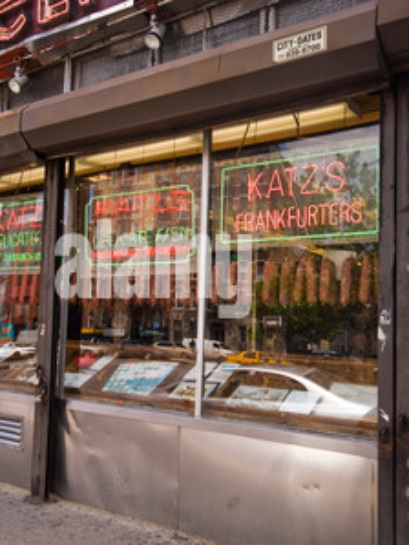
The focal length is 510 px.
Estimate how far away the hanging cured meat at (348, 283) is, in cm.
413.7
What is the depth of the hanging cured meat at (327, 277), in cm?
428.5
